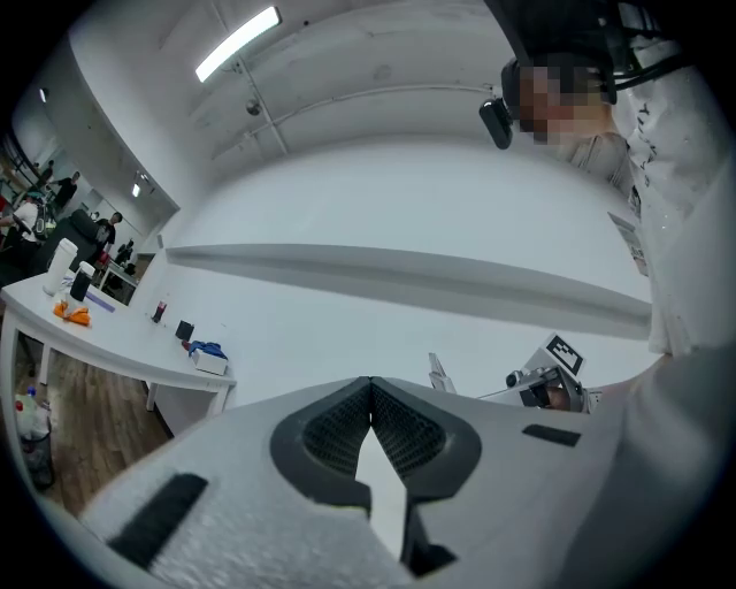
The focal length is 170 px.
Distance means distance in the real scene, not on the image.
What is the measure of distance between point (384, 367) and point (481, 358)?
0.38m

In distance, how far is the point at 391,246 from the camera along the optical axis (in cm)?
69.5

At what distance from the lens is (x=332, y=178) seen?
3.725 ft

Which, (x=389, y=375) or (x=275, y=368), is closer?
(x=389, y=375)

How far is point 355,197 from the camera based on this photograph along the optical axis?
940mm

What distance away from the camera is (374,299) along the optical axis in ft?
2.57

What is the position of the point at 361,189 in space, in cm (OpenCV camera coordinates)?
(-4.5, -63.0, 97.4)

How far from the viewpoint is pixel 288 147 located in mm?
1807

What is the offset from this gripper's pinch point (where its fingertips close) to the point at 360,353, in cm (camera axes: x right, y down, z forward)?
(-4.2, 19.7, 56.5)

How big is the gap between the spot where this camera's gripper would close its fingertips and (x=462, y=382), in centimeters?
62.0

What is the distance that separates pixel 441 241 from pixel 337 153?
1.52m

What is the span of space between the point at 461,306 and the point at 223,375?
3.892ft

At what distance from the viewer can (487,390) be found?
514mm

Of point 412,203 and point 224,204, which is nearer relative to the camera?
point 412,203

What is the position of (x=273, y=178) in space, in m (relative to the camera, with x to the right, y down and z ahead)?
(-0.988, -1.166, 1.471)

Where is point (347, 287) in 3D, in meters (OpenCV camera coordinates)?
(-0.104, -0.023, 0.843)

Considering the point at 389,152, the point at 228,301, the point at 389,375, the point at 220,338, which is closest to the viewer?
the point at 389,375

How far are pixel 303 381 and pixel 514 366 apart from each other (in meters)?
0.86

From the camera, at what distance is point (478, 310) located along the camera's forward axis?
2.186 feet

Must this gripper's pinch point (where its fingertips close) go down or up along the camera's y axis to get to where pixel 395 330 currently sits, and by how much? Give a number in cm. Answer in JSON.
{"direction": "down", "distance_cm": 10.7}

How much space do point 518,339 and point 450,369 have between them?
1.051ft

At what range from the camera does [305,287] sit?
894 millimetres

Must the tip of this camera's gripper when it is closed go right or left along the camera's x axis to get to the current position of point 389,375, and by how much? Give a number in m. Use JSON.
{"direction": "right", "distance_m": 0.068}

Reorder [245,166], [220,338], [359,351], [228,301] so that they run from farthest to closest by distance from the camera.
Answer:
[245,166] → [228,301] → [220,338] → [359,351]

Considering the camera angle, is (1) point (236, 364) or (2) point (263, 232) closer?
(1) point (236, 364)

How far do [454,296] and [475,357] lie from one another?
0.27m

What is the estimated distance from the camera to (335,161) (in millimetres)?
1327
